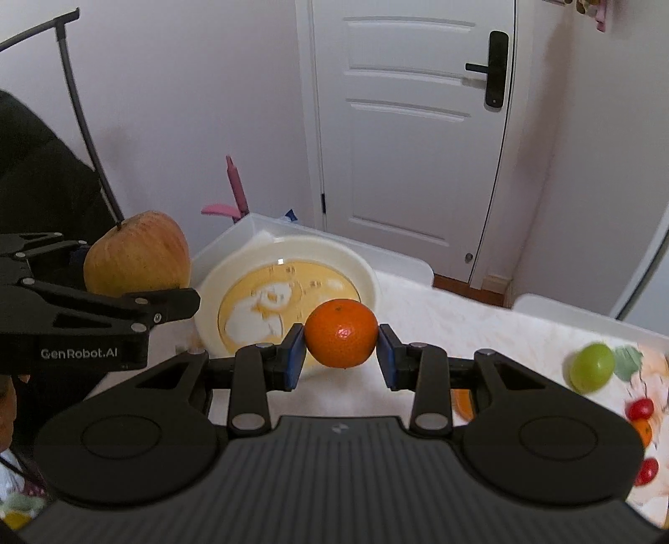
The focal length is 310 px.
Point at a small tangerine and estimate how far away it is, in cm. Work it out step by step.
Pixel: (341, 333)
Opposite edges: (304, 333), (378, 333)
Size in the image = 378 - 304 = 74 px
Real size: about 3.2 cm
Depth = focal length * real size / size in the image = 310 * 3.2 / 74 = 13.4 cm
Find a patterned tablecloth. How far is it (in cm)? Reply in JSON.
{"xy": [481, 327], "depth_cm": 31.4}
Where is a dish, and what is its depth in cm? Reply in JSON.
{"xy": [289, 304], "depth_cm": 34.9}
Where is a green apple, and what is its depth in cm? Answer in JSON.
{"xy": [592, 367], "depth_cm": 21.4}
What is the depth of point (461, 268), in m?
1.355
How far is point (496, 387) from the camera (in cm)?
6.7
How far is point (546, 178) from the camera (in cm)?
92.3
